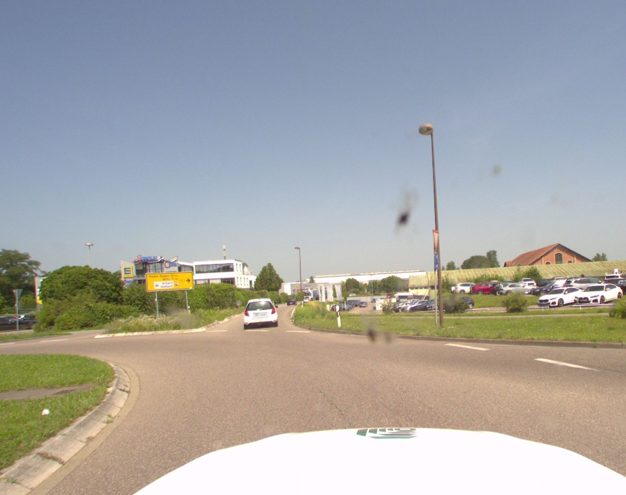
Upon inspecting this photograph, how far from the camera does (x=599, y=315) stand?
13699 millimetres

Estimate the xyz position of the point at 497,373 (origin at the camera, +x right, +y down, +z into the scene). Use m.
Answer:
(3.28, 2.20, 5.84)

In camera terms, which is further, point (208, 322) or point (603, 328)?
point (208, 322)

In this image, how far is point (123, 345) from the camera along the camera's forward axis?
16338mm

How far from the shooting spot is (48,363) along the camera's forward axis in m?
10.6

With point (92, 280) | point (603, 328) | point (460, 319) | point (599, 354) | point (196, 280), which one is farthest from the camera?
point (92, 280)

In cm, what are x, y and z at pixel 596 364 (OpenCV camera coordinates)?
(537, 215, 590)

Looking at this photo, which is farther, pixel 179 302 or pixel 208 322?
pixel 179 302

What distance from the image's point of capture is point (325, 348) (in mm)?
10607

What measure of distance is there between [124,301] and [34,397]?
3348cm

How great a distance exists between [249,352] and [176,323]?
1256 cm

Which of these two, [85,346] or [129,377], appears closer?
[129,377]

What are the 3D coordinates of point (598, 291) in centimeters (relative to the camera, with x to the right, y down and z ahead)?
(2076, 296, 2315)

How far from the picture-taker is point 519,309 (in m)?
20.8

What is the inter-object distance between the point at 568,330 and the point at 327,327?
948cm

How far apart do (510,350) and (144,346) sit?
512 inches

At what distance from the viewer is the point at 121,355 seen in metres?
12.7

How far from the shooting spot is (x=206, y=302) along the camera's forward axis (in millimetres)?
48694

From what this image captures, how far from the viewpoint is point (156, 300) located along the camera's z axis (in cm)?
3813

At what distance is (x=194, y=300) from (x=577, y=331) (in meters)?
42.5

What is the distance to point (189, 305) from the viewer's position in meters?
44.9

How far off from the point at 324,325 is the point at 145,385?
10.4m

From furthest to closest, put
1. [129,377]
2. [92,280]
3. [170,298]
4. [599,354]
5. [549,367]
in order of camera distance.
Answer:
[170,298] > [92,280] > [129,377] > [599,354] > [549,367]
